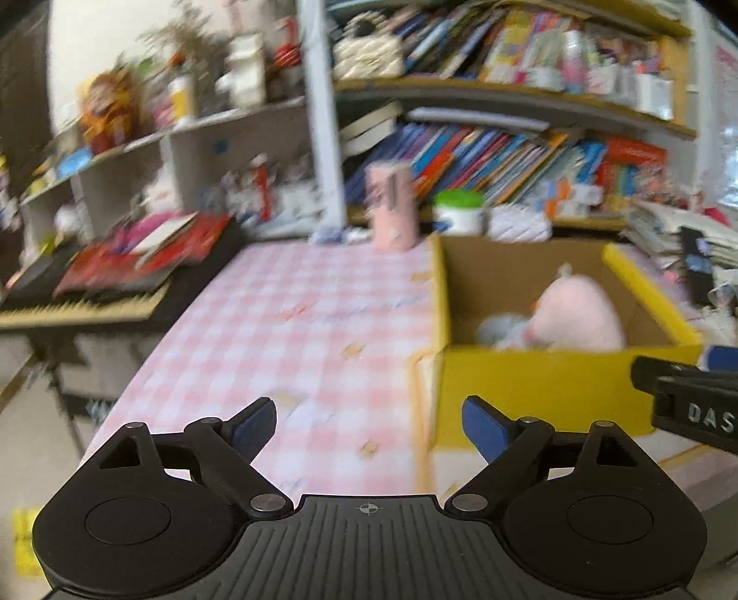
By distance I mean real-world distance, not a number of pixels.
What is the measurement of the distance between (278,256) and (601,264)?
0.580 meters

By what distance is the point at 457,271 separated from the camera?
0.417 meters

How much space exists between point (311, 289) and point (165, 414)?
302 mm

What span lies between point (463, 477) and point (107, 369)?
1.473 meters

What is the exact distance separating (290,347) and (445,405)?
9.47 inches

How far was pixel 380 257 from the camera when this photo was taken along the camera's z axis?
2.086 ft

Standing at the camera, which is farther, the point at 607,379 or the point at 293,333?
the point at 293,333

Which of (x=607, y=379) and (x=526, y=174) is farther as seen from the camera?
(x=526, y=174)

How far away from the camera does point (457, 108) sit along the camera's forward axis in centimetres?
66.0

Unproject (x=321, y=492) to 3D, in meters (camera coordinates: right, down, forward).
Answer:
(-0.041, 0.146, 0.263)

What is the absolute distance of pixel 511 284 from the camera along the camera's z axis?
416 millimetres

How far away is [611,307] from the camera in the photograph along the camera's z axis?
360mm

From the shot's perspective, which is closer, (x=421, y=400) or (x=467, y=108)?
(x=421, y=400)

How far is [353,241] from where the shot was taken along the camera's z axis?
694 mm

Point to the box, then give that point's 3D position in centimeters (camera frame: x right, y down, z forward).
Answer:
(531,388), at (11.8, 5.1, 23.2)

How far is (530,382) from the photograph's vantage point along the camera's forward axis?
22.9 centimetres

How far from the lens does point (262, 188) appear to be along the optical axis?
2.199 feet

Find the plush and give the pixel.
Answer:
[577,314]

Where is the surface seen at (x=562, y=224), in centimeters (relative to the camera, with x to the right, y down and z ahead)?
(44.0, -21.7, 68.4)
